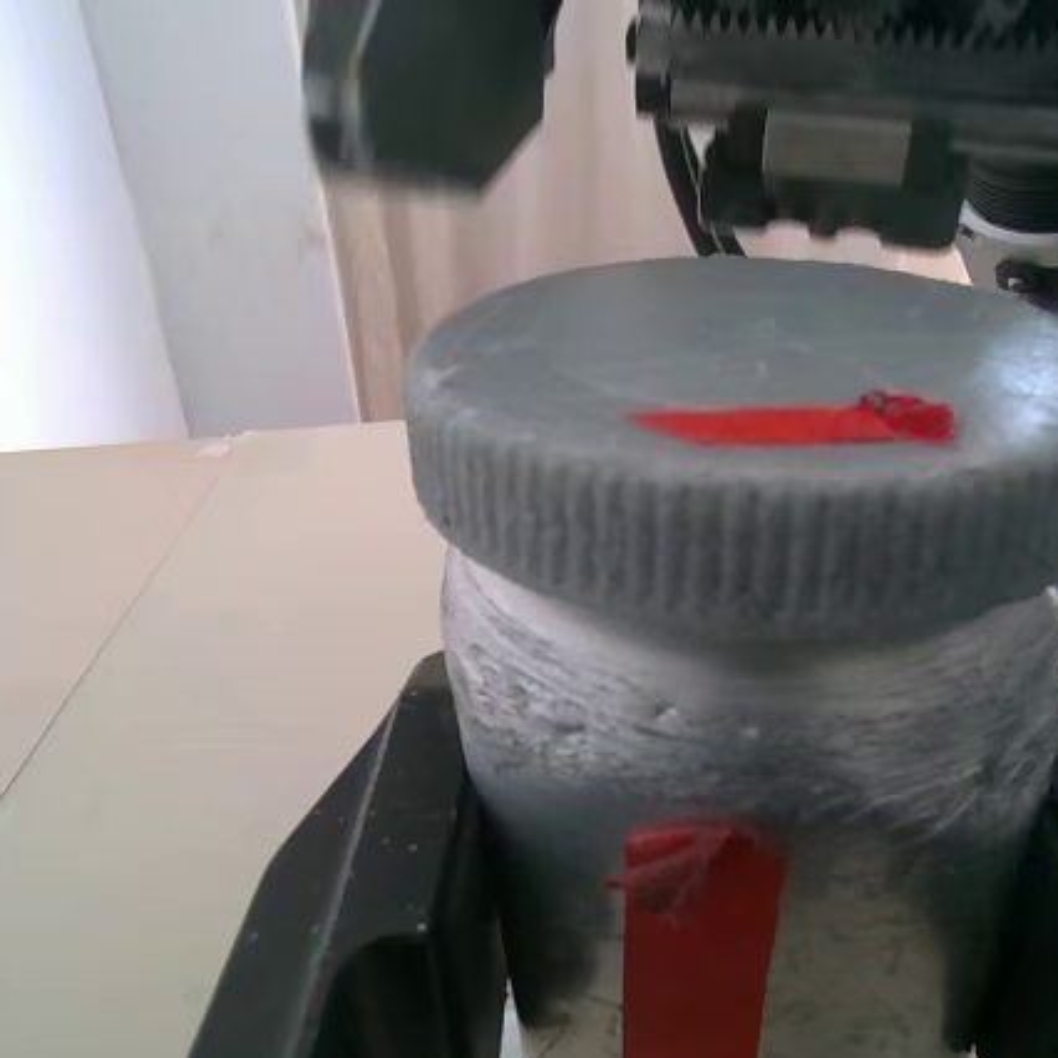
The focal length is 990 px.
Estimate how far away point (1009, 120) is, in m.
0.095
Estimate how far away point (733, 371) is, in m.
0.062
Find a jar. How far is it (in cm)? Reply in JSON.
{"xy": [753, 843], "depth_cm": 5.8}
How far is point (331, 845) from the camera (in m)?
0.065
